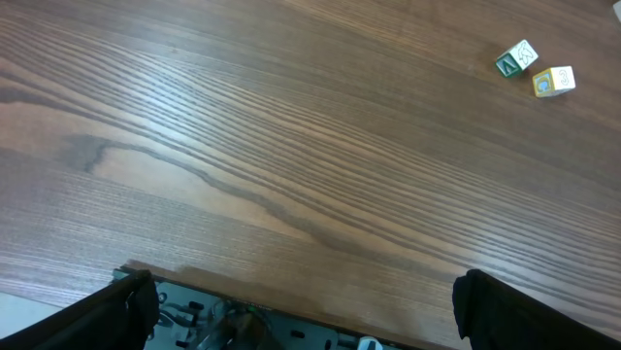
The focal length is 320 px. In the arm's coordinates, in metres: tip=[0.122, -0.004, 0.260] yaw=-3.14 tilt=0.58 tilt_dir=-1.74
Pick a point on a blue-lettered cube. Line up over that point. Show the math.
Blue-lettered cube: pixel (518, 57)
Going straight down, the gripper lands at: (283, 231)
Offset right in the image ≈ 0.287 m
Offset up in the image ≈ 0.217 m
Image right, in the arm's axes = (cos(yaw), sin(yaw)) = (cos(-3.14), sin(-3.14)) = (-1.000, -0.002)
Image up, in the arm's axes = (-sin(yaw), cos(yaw)) = (0.002, -1.000)
Move = offset right × image right + offset up × image up = 0.287 × (-1.000, -0.002) + 0.217 × (0.002, -1.000) = (-0.287, -0.218) m
Target = tip + move = (0.122, -0.004) + (-0.287, -0.218) = (-0.165, -0.222) m
Length of the move = √((-0.287)² + (-0.218)²) = 0.360 m
Lined up to begin with (within 0.02 m)? 0.360 ≥ 0.02, so no
